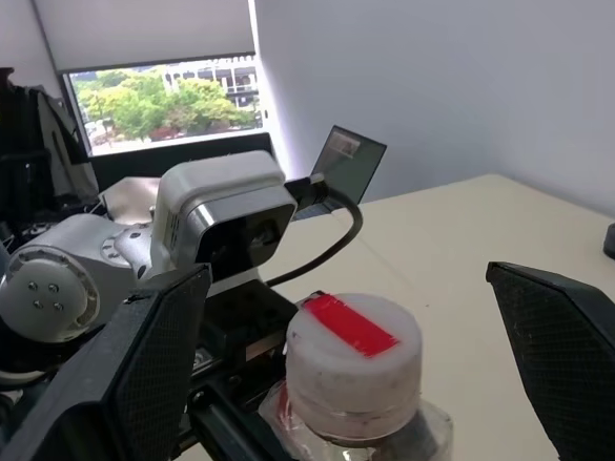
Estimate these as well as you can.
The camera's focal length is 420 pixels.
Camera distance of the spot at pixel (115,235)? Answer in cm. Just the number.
24.4
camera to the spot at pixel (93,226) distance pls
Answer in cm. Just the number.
24.8
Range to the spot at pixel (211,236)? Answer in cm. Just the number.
14.6
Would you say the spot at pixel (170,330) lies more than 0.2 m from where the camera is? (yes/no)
No.
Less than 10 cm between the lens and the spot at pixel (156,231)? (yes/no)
No.
